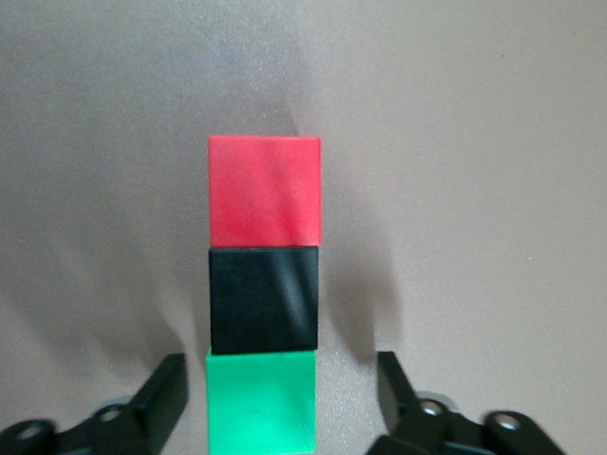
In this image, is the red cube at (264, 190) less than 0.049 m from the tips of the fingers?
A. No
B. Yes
A
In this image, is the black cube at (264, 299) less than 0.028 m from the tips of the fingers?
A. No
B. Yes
A
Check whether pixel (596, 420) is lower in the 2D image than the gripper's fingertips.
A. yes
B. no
A
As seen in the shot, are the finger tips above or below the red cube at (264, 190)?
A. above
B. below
B
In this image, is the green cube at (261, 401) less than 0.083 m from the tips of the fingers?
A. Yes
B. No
A
